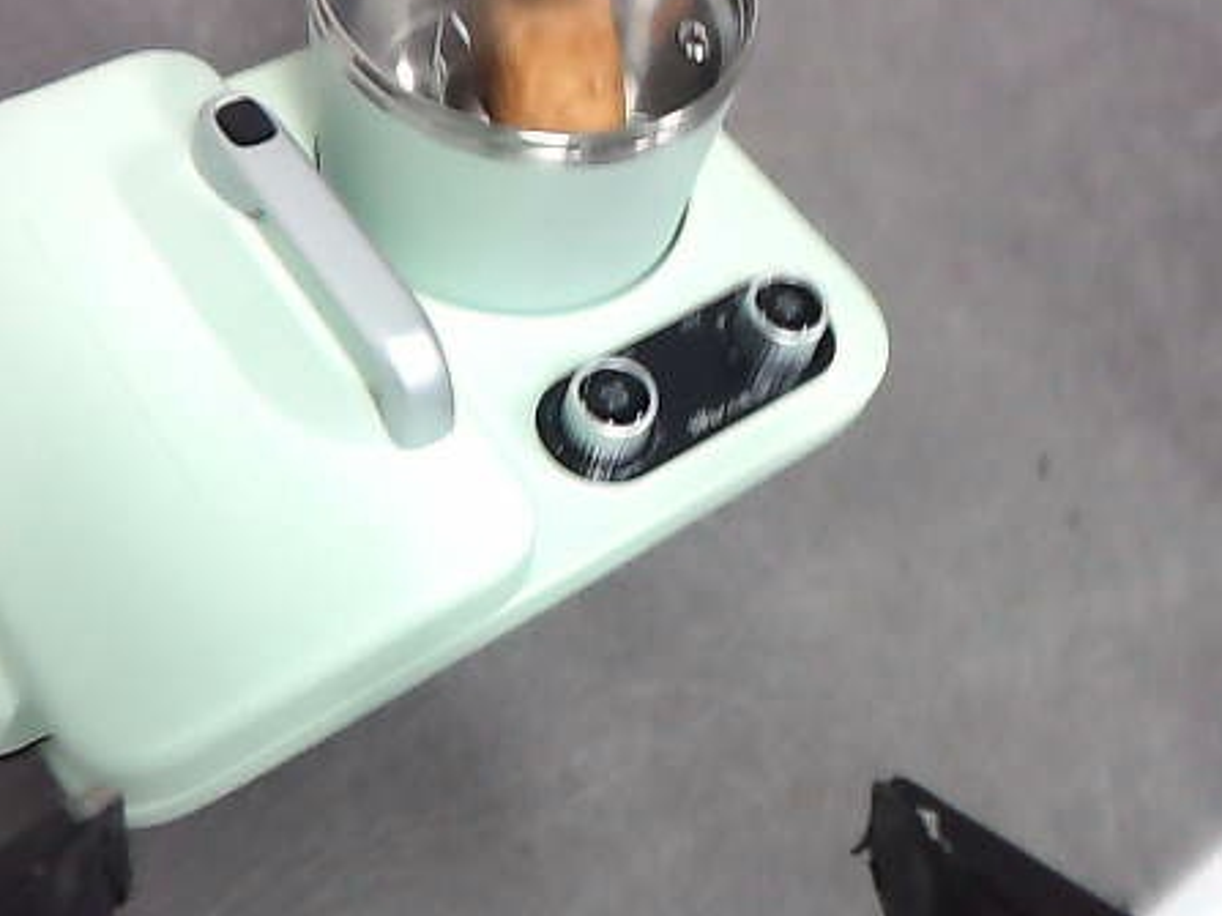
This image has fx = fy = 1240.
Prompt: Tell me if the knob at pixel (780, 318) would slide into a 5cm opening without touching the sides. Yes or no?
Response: Yes

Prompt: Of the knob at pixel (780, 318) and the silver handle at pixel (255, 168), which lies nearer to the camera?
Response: The knob at pixel (780, 318) and the silver handle at pixel (255, 168) differ in depth, and the closer of them is the silver handle.

